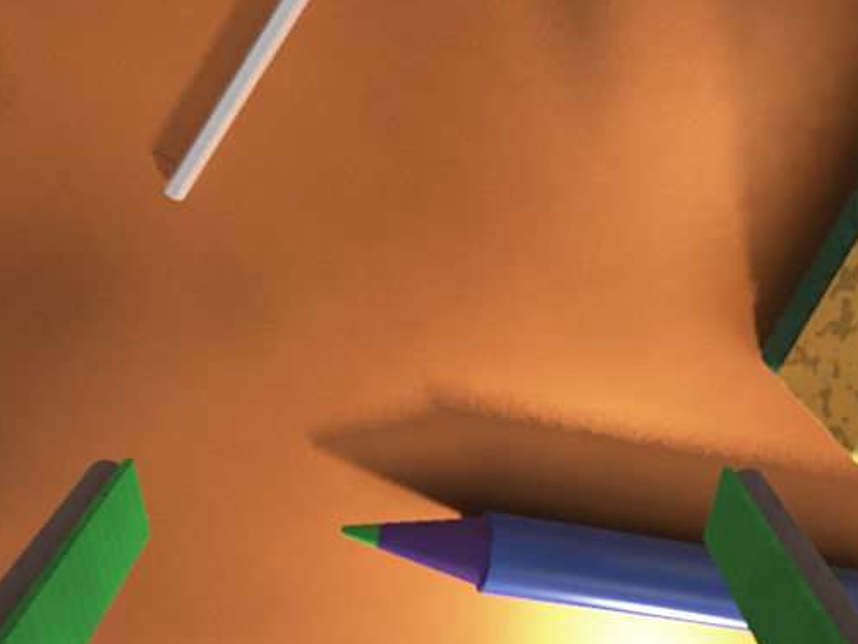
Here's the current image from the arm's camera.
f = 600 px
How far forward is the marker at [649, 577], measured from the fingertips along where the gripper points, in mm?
Approximately 17 millimeters

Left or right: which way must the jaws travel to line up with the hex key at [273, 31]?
Left

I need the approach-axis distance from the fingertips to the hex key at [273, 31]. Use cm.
Approximately 2.7 centimeters

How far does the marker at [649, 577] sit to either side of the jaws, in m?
Right: 0.046 meters

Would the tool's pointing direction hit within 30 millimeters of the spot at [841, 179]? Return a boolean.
False

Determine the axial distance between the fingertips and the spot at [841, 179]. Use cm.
Approximately 3.0 centimeters

